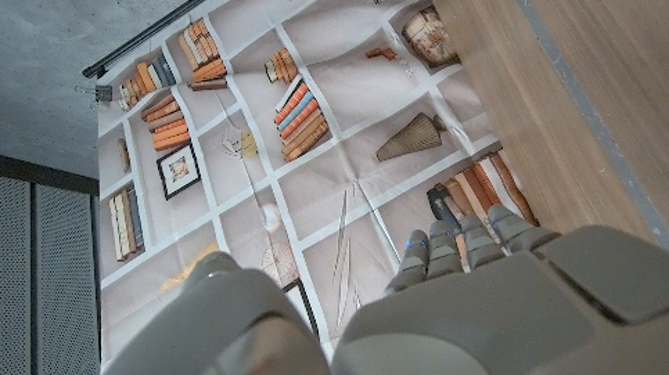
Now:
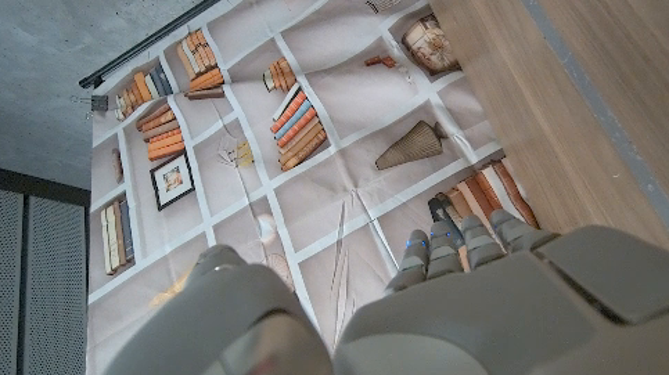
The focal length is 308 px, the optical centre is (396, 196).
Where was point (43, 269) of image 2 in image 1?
[52, 255]
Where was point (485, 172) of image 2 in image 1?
[482, 163]
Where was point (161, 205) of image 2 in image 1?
[168, 194]
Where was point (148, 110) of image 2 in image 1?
[153, 100]
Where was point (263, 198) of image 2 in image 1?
[268, 188]
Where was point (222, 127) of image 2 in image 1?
[226, 118]
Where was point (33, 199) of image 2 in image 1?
[40, 187]
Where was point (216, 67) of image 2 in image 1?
[218, 57]
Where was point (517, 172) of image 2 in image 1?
[513, 164]
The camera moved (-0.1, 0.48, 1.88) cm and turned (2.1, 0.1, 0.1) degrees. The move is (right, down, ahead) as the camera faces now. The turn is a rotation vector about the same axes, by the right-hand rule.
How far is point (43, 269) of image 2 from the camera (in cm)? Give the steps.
Same point in image 1: (52, 255)
Lens distortion: small
With the camera's turn undone = (52, 255) rotated by (-2.1, -0.1, -0.1) degrees = (48, 268)
Disparity in x = 48 - 43 = 5 px, too small to triangulate
Depth ≈ 114.0 cm
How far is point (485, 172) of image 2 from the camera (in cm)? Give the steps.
Same point in image 1: (482, 163)
Lens distortion: small
With the camera's turn undone = (482, 163) rotated by (-2.1, -0.1, -0.1) degrees = (481, 174)
Disparity in x = 481 - 485 = -4 px, too small to triangulate
Depth ≈ 51.3 cm
